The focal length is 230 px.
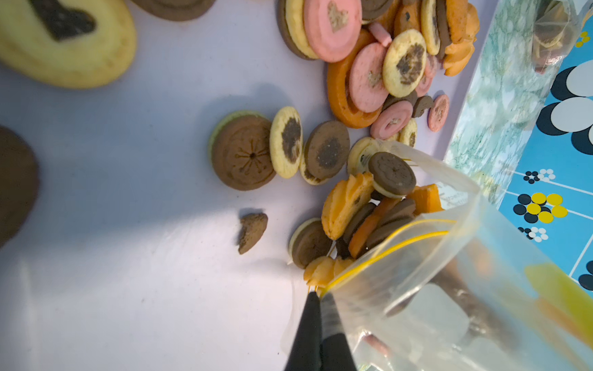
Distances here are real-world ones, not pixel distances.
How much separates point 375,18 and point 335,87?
0.119ft

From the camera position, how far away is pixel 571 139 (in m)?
0.510

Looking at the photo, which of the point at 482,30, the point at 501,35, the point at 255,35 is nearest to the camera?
the point at 255,35

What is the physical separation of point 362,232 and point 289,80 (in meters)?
0.078

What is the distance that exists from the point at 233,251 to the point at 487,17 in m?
0.269

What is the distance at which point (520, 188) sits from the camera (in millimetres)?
589

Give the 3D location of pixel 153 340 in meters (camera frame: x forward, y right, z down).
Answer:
(0.117, -0.067, 0.068)

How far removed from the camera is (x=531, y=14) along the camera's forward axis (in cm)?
26.7

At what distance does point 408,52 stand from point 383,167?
0.192ft

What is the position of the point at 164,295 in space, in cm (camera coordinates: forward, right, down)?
(11.2, -6.0, 4.7)

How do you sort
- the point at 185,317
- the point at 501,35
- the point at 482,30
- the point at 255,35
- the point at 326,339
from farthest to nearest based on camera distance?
the point at 501,35, the point at 482,30, the point at 185,317, the point at 255,35, the point at 326,339

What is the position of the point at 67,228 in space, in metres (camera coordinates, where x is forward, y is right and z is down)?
(0.083, -0.075, 0.013)

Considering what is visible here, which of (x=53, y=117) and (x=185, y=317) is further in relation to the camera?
(x=185, y=317)

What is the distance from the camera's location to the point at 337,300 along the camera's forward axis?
0.091 meters

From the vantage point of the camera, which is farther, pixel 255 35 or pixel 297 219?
pixel 297 219

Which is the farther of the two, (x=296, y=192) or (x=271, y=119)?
(x=296, y=192)

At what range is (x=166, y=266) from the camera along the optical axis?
0.107m

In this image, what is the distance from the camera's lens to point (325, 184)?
0.147 m

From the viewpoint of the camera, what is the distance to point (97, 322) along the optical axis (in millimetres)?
99

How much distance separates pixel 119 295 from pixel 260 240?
62 millimetres

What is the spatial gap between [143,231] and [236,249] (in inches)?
1.72

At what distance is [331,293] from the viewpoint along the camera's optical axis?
0.091 m

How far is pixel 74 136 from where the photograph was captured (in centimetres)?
7.5
